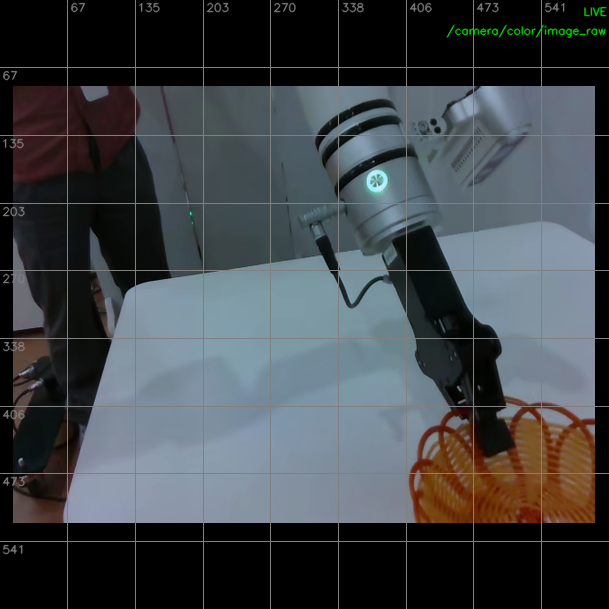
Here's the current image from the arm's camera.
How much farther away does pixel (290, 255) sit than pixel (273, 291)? 1392 mm
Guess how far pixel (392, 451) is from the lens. 429 mm
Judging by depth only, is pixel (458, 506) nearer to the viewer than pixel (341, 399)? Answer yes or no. Yes
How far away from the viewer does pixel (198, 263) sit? 2046 mm
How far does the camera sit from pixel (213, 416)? 481 mm
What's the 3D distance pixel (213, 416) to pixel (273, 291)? 235 mm
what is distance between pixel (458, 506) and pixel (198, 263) 1801 mm
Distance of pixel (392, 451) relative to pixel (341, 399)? 76 mm
